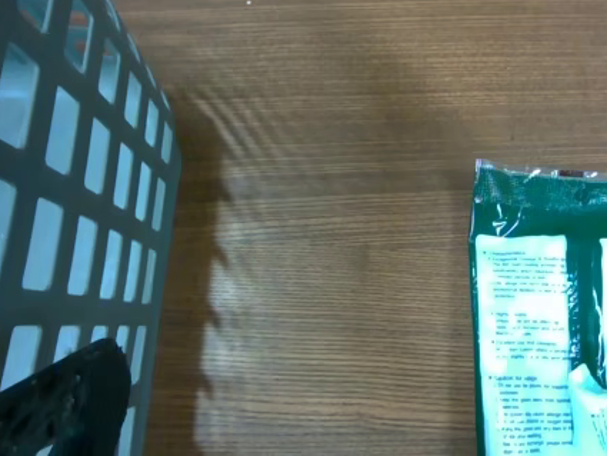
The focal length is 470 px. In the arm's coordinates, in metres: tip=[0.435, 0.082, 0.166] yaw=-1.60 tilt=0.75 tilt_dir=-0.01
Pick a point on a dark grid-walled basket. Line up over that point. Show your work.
Dark grid-walled basket: at (47, 150)
Going straight down, the gripper lands at: (374, 347)
Gap right in the image: about -0.102 m
Gap up in the image: about 0.060 m
Image right, in the arm's axes = (cos(yaw), sin(yaw)) = (cos(-1.60), sin(-1.60)) = (-0.029, -1.000)
Image up, in the arm's axes = (-sin(yaw), cos(yaw)) = (1.000, -0.029)
Move = gap right * image right + gap up * image up = -0.102 * (-0.029, -1.000) + 0.060 * (1.000, -0.029) = (0.063, 0.100) m
Goal = tip + move = (0.435, 0.082) + (0.063, 0.100) = (0.498, 0.182) m
Length of the move = sqrt(0.063^2 + 0.100^2) = 0.118 m
Lined up to begin with (within 0.02 m)? 0.118 >= 0.02, so no
